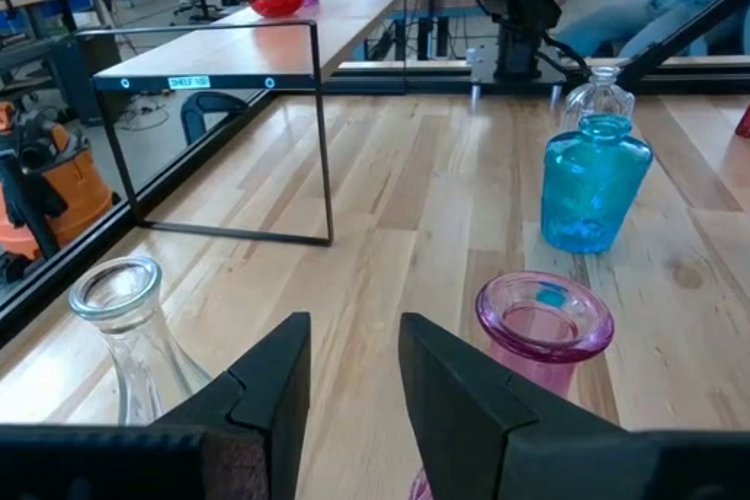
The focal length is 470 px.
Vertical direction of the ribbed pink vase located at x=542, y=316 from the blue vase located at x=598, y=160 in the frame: down
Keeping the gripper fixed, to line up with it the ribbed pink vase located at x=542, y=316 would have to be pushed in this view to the left.
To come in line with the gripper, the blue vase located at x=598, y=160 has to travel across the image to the left.
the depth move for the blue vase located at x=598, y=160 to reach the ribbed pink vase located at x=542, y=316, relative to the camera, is closer
